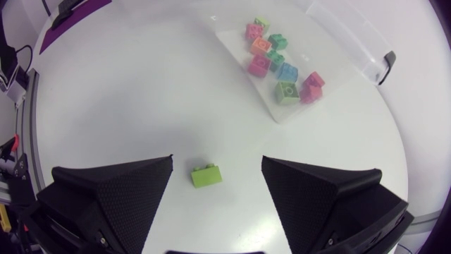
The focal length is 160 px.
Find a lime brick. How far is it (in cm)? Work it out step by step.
Position in the image: (206, 174)
Edges: (192, 179), (220, 171)
Size in the image = sqrt((220 - 192)^2 + (179 - 171)^2) = 29 px
Actual size: about 3.2 cm
Distance from the camera = focal length * actual size / size in the image = 160 * 3.2 / 29 = 17.7 cm
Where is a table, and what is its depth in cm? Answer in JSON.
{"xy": [127, 92], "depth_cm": 23.0}
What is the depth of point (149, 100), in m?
0.228
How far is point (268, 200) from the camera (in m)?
0.191
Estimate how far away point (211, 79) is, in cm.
25.6
